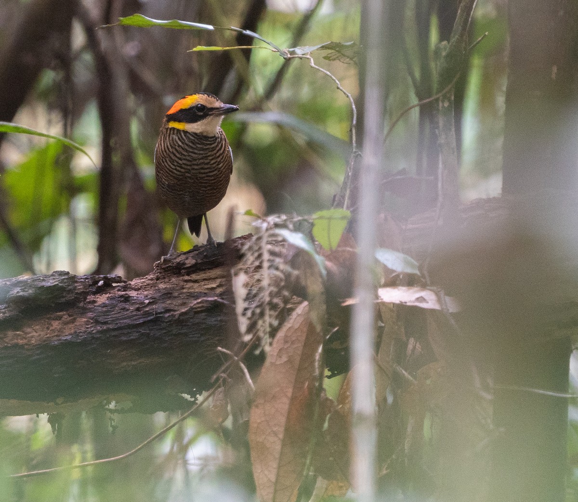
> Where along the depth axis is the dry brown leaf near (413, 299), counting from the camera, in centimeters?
88.0 cm.
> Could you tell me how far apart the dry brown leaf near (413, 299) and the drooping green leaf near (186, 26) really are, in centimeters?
37.9 cm.
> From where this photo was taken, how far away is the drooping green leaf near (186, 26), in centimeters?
91.4 cm.
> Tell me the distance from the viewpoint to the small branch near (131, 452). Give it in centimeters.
92.3 cm.
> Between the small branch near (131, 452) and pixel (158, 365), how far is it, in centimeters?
10.5 cm.
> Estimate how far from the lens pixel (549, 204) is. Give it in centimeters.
101.7 cm.
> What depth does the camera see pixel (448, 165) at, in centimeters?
99.4 cm.
